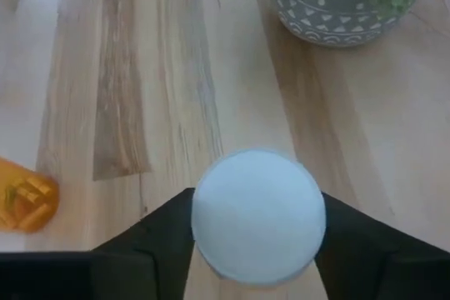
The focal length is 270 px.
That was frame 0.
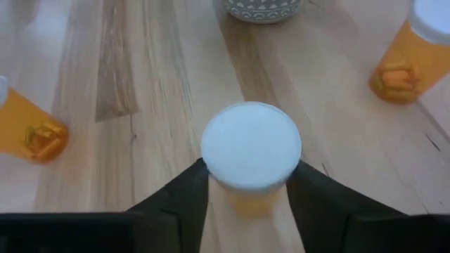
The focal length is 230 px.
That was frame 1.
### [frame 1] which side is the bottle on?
right

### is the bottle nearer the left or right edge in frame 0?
left

